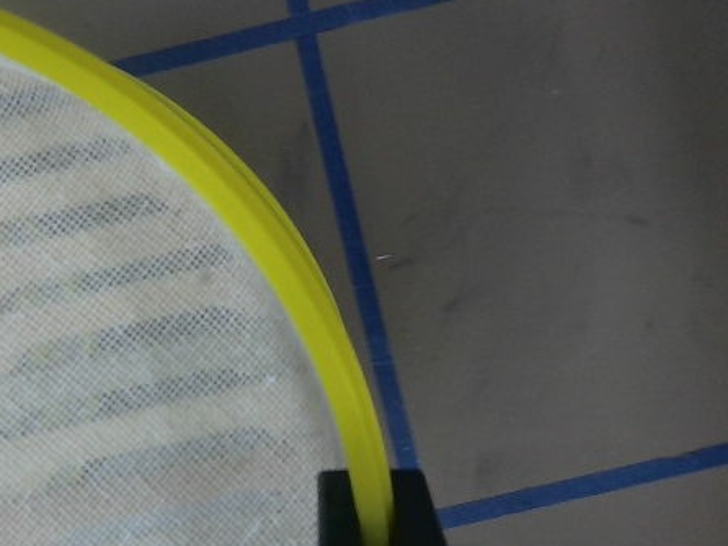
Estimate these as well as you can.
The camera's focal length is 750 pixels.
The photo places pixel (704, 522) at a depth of 36 cm.
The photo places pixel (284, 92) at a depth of 35 cm.
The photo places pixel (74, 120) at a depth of 16 cm.
